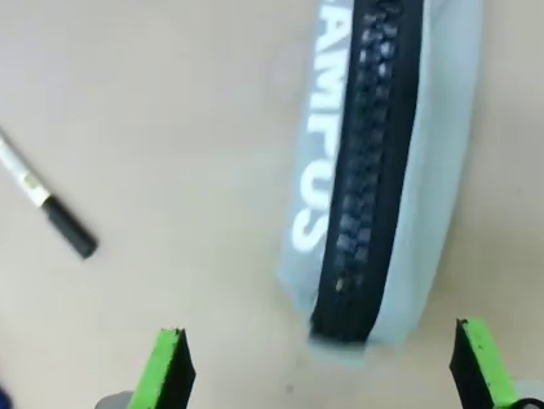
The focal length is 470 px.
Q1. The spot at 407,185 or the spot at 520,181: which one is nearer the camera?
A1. The spot at 407,185.

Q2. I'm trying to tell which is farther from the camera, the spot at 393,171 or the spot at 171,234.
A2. The spot at 171,234.

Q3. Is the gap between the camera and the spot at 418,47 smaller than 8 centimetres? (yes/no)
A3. No.

